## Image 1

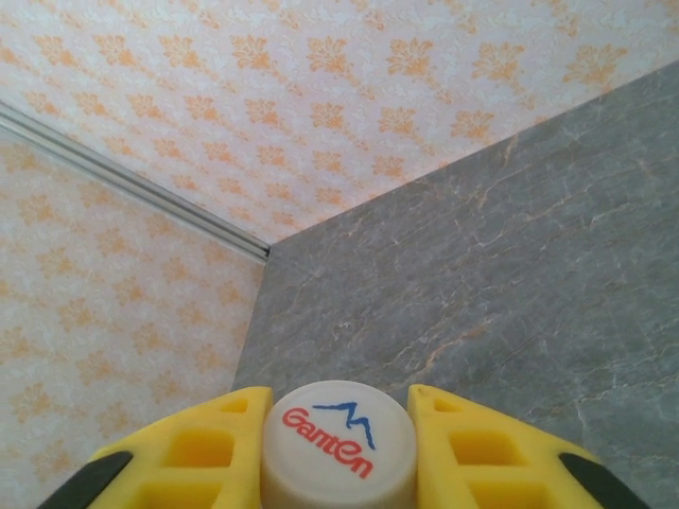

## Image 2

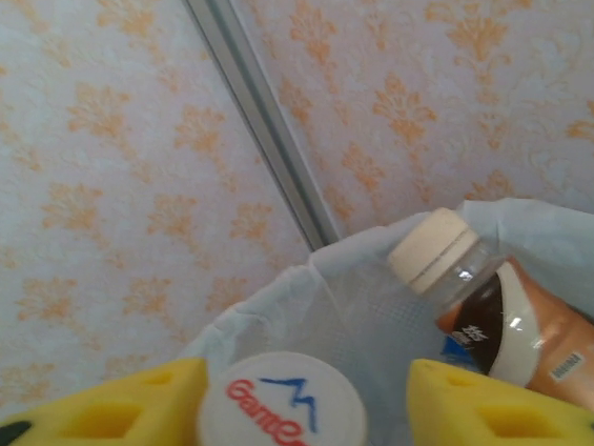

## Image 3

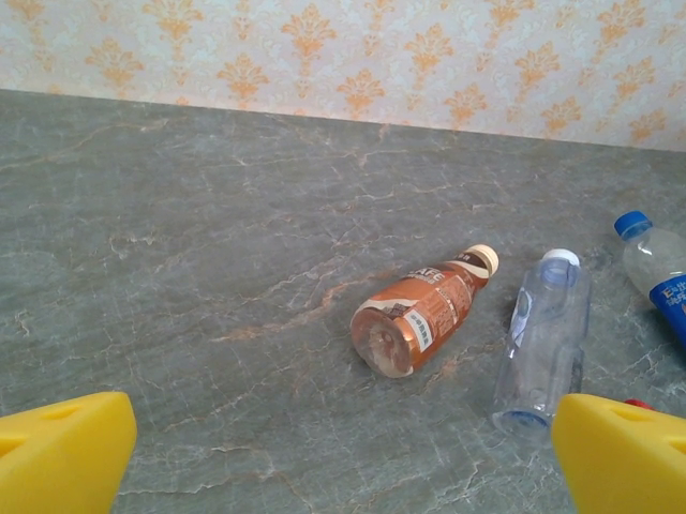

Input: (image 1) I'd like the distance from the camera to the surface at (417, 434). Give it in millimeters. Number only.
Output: 72
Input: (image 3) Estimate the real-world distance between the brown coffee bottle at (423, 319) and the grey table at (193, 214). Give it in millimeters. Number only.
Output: 235
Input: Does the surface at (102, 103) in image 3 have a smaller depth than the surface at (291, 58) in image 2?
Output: No
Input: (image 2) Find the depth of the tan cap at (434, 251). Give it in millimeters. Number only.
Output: 163
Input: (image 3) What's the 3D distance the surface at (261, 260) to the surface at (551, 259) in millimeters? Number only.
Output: 260
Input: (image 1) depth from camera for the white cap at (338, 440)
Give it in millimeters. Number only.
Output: 70
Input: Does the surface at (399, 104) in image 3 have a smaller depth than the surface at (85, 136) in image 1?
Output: Yes
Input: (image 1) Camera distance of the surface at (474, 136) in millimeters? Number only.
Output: 537
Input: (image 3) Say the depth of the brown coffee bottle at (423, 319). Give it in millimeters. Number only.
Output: 285
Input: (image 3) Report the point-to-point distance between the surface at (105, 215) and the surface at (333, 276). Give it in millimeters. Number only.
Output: 211
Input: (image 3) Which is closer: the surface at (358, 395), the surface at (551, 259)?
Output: surface at (358, 395)
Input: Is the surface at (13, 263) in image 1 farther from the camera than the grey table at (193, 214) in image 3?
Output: Yes
